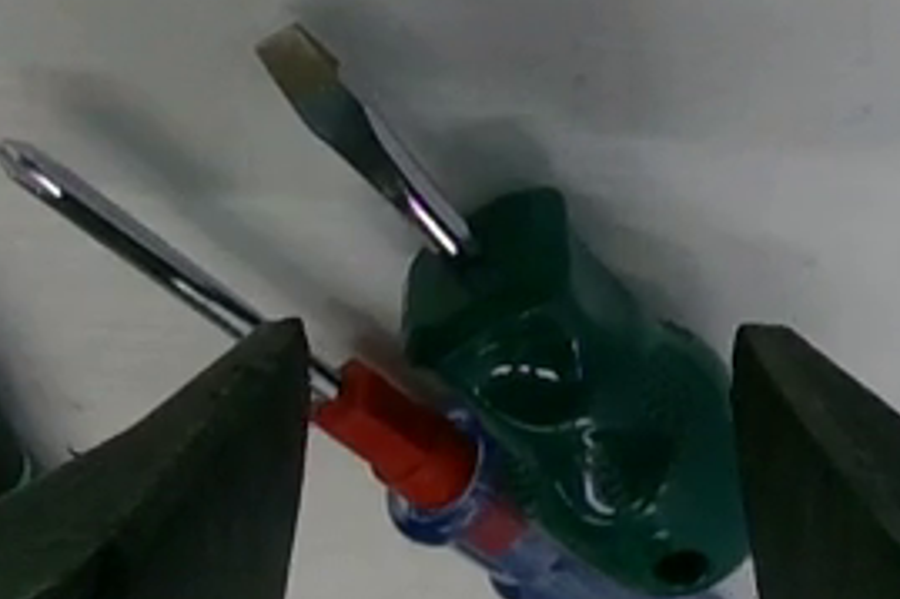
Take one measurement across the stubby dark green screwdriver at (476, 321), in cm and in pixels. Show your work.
Actual span ≈ 2.5 cm
Endpoints: (419, 367), (579, 240)
Span in pixels = √((579 − 419)² + (367 − 240)²) = 204 px
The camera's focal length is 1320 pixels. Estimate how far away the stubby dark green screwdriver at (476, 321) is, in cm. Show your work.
Distance = focal length × actual span / span in pixels = 1320 × 2.5 / 204 = 16.2 cm
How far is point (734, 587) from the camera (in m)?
0.23
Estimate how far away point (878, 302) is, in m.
0.20
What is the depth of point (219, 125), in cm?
15.9
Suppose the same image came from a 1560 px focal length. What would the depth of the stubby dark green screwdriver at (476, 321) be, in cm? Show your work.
Distance = focal length × actual span / span in pixels = 1560 × 2.5 / 204 = 19.1 cm
